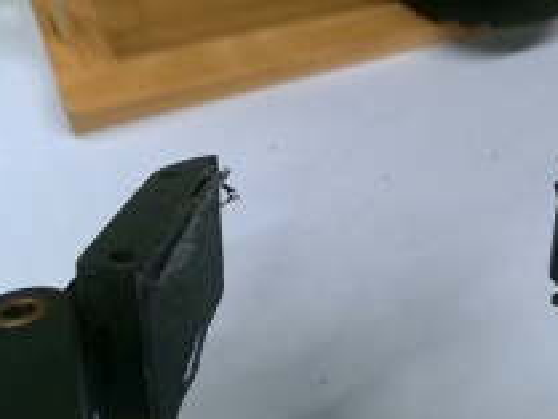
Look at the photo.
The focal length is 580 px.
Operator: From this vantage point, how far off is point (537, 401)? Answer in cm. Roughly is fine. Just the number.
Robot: 14
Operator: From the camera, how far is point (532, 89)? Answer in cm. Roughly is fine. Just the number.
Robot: 21
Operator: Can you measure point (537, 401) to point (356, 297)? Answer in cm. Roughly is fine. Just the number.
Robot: 5
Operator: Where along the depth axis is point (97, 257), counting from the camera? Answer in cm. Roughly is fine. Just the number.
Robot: 7
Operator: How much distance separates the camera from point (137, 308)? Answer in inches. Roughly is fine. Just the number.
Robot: 3
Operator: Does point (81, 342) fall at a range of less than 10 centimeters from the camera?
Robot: yes
